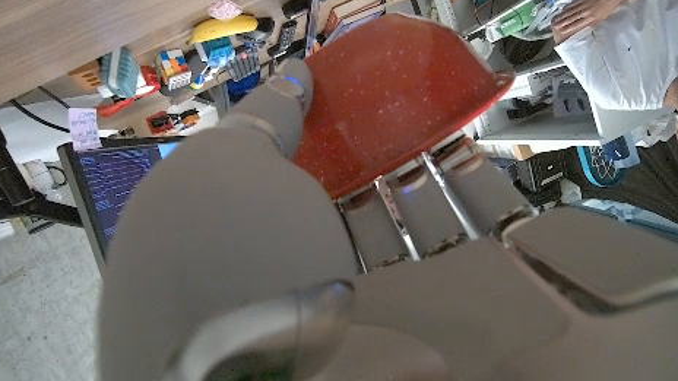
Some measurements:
Input: Okay, the surface at (28, 162) versus the surface at (84, 216): which one's closer to the camera? Tell me briefly.
Output: The surface at (84, 216) is in front.
Input: Figure out whether the surface at (532, 15) or the surface at (15, 324) is nearer the camera. Tell me briefly.
Output: Closer: the surface at (15, 324)
Input: What depth would a depth sensor at the camera report for the surface at (523, 72)? Tell me briefly.
Output: It's about 180.0cm away.
Input: The surface at (298, 6) nearer to the lens than the surface at (66, 380)? Write 1 for yes and 0 for no.
Output: 1
